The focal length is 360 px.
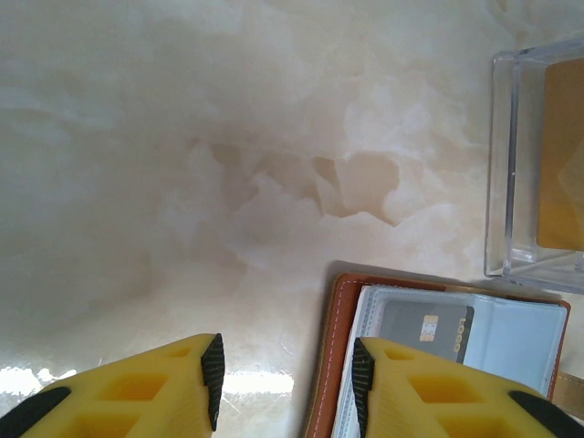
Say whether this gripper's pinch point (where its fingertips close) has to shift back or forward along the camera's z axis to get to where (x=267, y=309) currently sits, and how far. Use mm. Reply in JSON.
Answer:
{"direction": "forward", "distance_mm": 34}

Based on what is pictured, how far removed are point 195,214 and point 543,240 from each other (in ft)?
0.549

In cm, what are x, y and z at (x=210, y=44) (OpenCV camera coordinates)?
(-2.3, -5.5, 10.9)

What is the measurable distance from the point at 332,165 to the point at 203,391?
0.087m

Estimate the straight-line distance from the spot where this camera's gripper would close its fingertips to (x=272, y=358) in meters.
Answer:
0.040

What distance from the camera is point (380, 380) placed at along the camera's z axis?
7.0cm

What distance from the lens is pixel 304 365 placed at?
137 mm

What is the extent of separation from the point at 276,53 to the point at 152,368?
10.0cm

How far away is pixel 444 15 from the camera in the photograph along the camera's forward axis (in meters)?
0.146

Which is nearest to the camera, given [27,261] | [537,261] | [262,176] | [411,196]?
[27,261]

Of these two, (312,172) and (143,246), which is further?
(312,172)

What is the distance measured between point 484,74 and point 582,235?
8.6cm

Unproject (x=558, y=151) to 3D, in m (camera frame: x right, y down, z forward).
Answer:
(0.128, -0.033, 0.167)

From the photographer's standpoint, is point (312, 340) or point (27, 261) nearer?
point (27, 261)

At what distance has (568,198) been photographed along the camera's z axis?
164 mm

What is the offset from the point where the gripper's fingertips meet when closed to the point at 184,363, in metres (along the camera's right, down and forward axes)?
(-0.021, -0.005, -0.021)

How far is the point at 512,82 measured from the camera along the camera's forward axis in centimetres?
16.6

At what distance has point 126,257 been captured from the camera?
10.6cm

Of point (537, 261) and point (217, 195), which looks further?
point (537, 261)

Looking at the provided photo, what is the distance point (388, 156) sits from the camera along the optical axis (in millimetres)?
142

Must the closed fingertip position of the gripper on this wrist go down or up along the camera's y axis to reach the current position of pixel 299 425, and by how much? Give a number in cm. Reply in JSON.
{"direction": "down", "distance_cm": 4.5}

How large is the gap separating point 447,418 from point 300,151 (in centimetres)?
9.2

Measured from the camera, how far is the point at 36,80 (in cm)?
9.2

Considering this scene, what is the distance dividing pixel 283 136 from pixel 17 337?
0.098 m

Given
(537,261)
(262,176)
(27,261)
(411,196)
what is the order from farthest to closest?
(537,261)
(411,196)
(262,176)
(27,261)

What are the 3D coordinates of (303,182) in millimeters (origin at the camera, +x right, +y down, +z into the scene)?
(6, -14, 128)

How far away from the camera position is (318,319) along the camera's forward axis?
0.137 m
